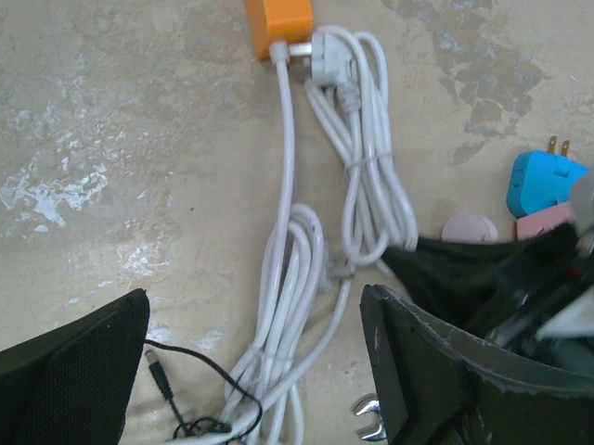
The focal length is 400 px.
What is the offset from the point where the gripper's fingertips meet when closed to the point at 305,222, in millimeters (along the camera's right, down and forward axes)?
(19, -26, 130)

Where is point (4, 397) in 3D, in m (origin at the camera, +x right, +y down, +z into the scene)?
(-0.053, 0.032, 0.070)

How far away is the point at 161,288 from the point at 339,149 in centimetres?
16.2

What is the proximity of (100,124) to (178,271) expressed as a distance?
11.3 centimetres

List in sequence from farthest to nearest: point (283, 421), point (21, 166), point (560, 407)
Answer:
1. point (283, 421)
2. point (21, 166)
3. point (560, 407)

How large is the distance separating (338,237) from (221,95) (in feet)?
0.441

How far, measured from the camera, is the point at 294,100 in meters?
0.296

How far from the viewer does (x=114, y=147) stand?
26.8 centimetres

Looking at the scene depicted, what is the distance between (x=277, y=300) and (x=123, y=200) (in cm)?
12.6

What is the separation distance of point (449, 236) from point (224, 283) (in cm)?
17.2

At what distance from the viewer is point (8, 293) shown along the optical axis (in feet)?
0.828

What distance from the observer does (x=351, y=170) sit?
0.291 m

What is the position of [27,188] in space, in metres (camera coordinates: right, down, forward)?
(-0.179, -0.022, 0.256)

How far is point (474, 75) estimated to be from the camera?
0.330m

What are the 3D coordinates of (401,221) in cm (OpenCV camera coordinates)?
(7.2, -0.1, 27.8)

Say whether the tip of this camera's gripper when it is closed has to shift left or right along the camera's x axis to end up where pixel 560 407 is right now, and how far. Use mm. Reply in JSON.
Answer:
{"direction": "right", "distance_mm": 48}

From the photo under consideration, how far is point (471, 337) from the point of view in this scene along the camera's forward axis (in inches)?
3.87

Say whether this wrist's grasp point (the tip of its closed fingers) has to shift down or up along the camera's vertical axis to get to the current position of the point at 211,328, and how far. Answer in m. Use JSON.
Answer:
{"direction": "down", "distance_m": 0.050}

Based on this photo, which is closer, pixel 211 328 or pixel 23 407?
pixel 23 407

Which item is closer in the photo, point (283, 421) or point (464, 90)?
point (283, 421)

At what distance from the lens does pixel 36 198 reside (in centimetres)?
25.7

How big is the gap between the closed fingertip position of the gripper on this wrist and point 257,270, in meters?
0.142

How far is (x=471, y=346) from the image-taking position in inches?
3.61

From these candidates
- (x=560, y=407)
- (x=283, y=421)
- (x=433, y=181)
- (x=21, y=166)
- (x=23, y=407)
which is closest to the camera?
(x=560, y=407)

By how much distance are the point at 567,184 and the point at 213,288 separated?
11.55 inches

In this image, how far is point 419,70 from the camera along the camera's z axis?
1.047 ft

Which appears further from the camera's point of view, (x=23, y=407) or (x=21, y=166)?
(x=21, y=166)
